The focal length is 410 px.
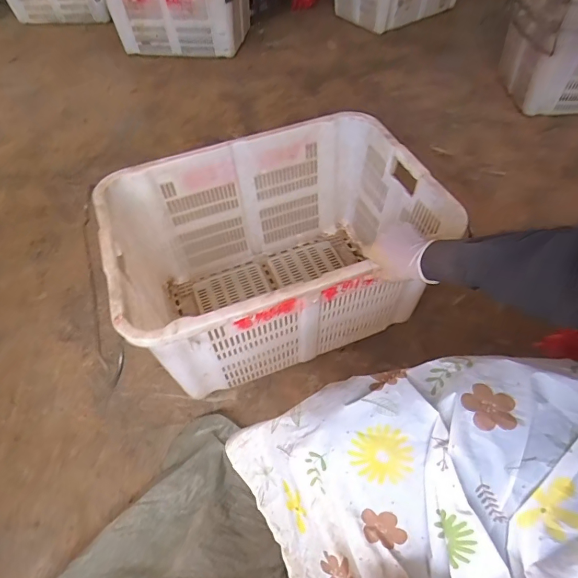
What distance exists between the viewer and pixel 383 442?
436 millimetres

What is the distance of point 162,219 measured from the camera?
1022 mm

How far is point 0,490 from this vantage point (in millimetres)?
851

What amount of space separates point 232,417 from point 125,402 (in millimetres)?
248

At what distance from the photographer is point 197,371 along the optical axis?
0.824 metres

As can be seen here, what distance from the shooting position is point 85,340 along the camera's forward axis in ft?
3.420

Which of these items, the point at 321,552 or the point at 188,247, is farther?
the point at 188,247

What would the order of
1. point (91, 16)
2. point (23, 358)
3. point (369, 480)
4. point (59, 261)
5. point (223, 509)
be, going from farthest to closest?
point (91, 16) → point (59, 261) → point (23, 358) → point (223, 509) → point (369, 480)

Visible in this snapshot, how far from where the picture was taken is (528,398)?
427 mm

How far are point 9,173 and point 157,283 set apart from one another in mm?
834

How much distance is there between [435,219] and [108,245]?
65.5 cm

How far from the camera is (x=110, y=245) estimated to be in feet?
2.588

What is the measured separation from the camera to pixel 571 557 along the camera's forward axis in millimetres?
370

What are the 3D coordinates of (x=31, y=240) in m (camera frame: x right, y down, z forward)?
(-0.802, -0.150, 1.271)

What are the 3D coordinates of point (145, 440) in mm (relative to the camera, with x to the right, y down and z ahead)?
(-314, 331, 891)

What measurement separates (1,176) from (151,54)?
0.990 meters

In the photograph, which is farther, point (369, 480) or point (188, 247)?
point (188, 247)

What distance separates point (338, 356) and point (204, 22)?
1.697 meters

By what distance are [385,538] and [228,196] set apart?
0.826 meters

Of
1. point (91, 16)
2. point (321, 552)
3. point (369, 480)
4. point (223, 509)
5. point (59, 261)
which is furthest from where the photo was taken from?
point (91, 16)

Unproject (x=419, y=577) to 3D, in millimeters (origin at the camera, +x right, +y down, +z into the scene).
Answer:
(139, 306, 434)

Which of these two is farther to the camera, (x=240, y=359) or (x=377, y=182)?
(x=377, y=182)

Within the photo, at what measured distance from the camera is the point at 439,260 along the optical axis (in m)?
0.603
